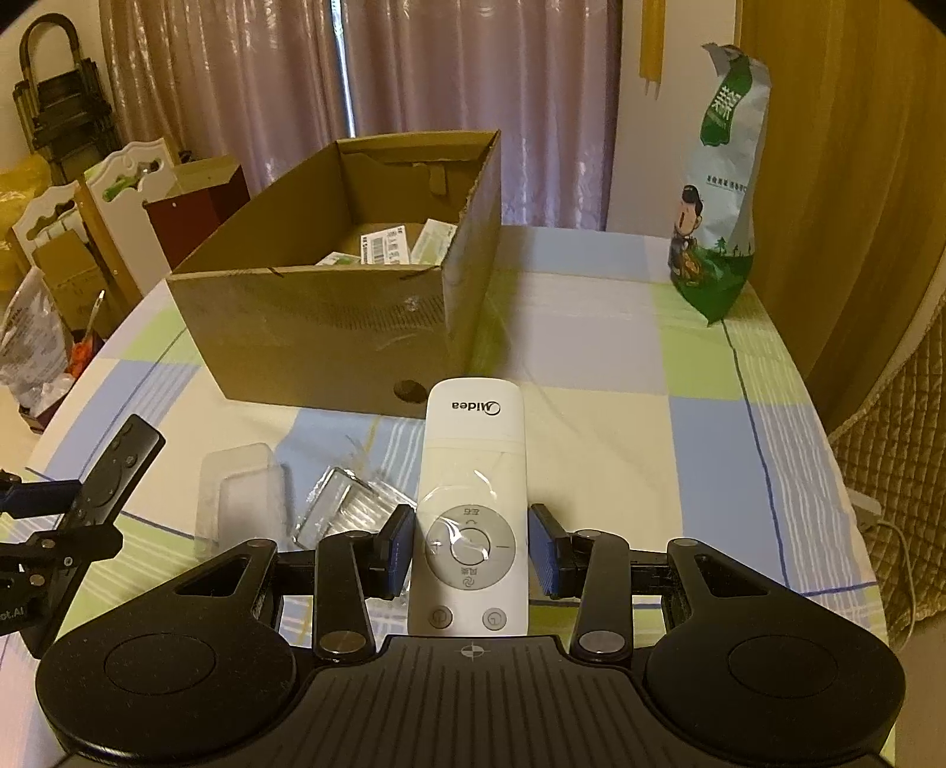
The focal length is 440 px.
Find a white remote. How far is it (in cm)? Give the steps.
Pixel: (471, 547)
Edges: (416, 506), (526, 508)
Size in pixels = sqrt((526 - 416)^2 + (508 - 506)^2) = 110 px
Actual size ≈ 3.5 cm
Distance = focal length * actual size / size in pixels = 440 * 3.5 / 110 = 14.0 cm
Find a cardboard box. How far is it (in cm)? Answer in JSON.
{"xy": [281, 329], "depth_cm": 27.1}
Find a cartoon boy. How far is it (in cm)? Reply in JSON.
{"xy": [684, 265], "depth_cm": 38.6}
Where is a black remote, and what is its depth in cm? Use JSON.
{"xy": [133, 449], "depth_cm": 17.6}
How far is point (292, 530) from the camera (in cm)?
23.7
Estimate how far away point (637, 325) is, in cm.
38.4
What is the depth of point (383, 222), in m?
0.55
